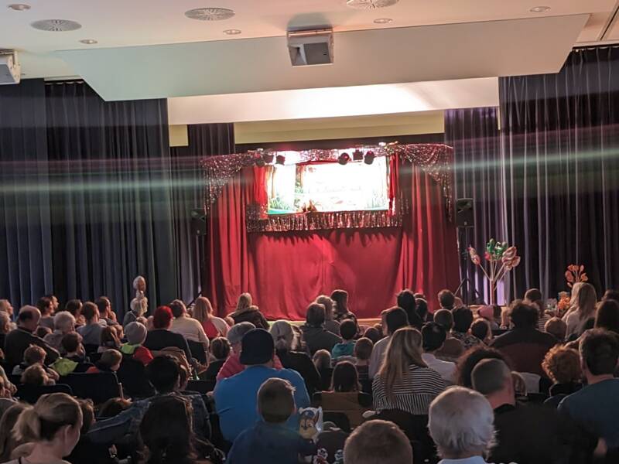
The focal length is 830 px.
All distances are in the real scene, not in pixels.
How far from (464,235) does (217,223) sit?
12.9ft

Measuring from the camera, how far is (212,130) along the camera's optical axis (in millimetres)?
13062

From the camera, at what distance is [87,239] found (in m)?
11.7

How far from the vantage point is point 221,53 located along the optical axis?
973cm

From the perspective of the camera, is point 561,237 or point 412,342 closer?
point 412,342

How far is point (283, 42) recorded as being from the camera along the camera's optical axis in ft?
31.1

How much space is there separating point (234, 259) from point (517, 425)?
10418 millimetres

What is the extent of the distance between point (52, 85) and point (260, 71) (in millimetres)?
3333

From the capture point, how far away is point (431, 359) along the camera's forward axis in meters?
4.71

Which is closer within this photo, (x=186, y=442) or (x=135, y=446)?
(x=186, y=442)

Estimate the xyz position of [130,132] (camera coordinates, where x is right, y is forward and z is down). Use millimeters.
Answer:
(-2542, 11711, -1411)

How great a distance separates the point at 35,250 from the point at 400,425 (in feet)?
29.1

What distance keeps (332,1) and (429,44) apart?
185 cm

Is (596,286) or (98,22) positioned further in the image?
(596,286)

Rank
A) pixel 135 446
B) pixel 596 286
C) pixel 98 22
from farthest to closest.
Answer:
pixel 596 286, pixel 98 22, pixel 135 446

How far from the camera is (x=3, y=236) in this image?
11430mm

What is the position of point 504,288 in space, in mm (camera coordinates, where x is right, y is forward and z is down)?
(2772, 11711, 807)

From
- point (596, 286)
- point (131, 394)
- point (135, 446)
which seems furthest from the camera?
point (596, 286)

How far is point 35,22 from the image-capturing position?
8.41 metres

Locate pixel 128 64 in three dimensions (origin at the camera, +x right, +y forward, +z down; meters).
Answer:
(-2.19, 10.00, -2.03)

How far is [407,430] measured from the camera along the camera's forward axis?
11.8 ft

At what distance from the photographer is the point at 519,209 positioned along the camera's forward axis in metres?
11.4

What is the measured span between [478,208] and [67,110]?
20.1 feet
